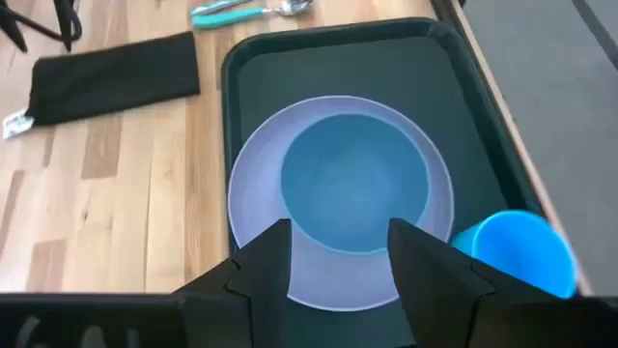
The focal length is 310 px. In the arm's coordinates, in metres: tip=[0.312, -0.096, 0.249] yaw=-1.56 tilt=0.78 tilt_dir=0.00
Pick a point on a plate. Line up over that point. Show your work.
Plate: pixel (256, 194)
Where the gripper would land: (316, 286)
Gap right in the picture ~ -0.072 m
Gap up in the picture ~ 0.104 m
Picture right, in the arm's axes = (cos(yaw), sin(yaw)) = (cos(-1.56), sin(-1.56)) = (0.011, -1.000)
Picture up, in the arm's axes = (-sin(yaw), cos(yaw)) = (1.000, 0.011)
Move = gap right * picture right + gap up * picture up = -0.072 * (0.011, -1.000) + 0.104 * (1.000, 0.011) = (0.103, 0.073) m
Target = tip + move = (0.312, -0.096) + (0.103, 0.073) = (0.415, -0.023) m
Distance to move = sqrt(0.103**2 + 0.073**2) = 0.126 m
Lined up to begin with (within 0.02 m)? 0.126 >= 0.02, so no
